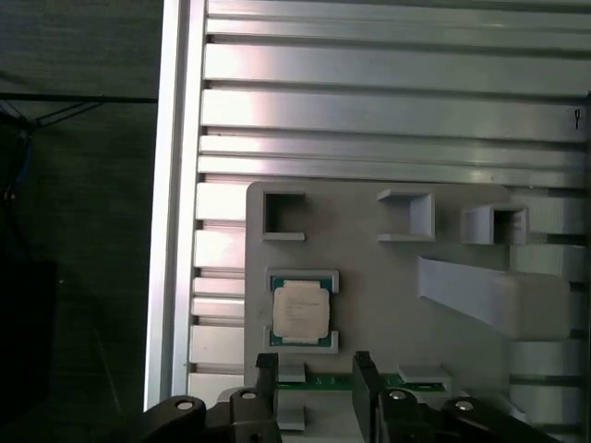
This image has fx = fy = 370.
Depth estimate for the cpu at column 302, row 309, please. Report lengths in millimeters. about 282 mm
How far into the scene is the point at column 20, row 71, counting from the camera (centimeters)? about 118.2 cm
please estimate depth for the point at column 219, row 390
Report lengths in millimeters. about 300 mm
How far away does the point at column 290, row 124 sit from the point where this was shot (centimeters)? about 30.9 cm
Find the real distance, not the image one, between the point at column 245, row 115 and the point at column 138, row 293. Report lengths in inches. about 38.9 in
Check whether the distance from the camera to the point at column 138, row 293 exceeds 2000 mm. no
